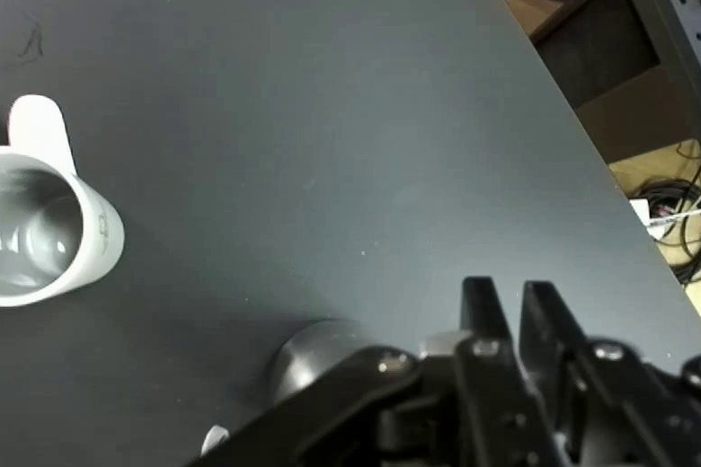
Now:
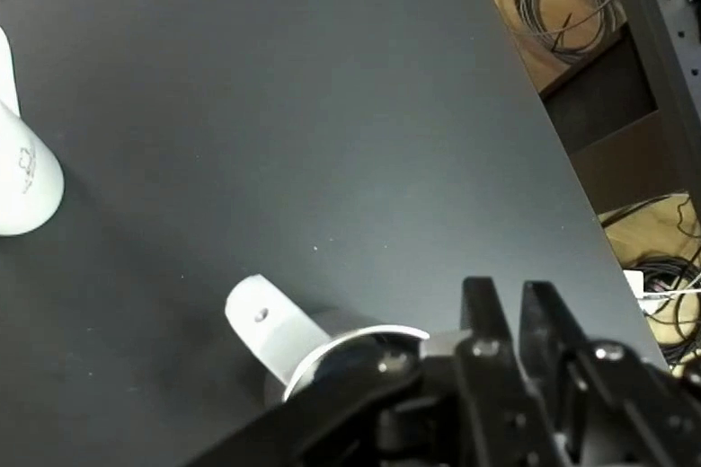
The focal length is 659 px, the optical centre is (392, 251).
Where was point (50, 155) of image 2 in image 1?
[109, 206]
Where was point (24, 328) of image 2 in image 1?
[111, 366]
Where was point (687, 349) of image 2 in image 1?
[696, 268]
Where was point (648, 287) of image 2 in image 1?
[654, 214]
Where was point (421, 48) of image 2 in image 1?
[435, 45]
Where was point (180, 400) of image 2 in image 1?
[262, 409]
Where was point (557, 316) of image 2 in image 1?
on the gripper
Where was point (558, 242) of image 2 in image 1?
[585, 213]
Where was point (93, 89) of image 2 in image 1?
[134, 134]
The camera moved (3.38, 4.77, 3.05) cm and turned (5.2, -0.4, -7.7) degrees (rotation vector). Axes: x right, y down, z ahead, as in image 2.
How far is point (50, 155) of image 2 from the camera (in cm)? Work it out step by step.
In image 1: (109, 206)
Lens distortion: small
Corrected for the turn = (109, 206) rotated by (-5.2, 0.4, 7.7) degrees = (120, 229)
Parallax in y = 229 − 155 = 74 px
Pixels from centre = 229 − 251 = -22 px
Depth = (focal length × move down − pixels from centre × move ahead) ÷ parallax = (659 × 4.77 − (-22) × 3.05) ÷ 74 = (3143.43 − (-67.1)) ÷ 74 = 3210.53 ÷ 74 = 43.4 cm
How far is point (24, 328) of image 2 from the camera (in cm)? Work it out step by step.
In image 1: (111, 366)
Lens distortion: small
Corrected for the turn = (111, 366) rotated by (-5.2, 0.4, 7.7) degrees = (94, 389)
Parallax in x = 94 − 24 = 70 px
Pixels from centre = 94 − 392 = -298 px
Depth = (focal length × move right − pixels from centre × move ahead) ÷ parallax = (659 × 3.38 − (-298) × 3.05) ÷ 70 = (2227.42 − (-908.9)) ÷ 70 = 3136.32 ÷ 70 = 44.8 cm
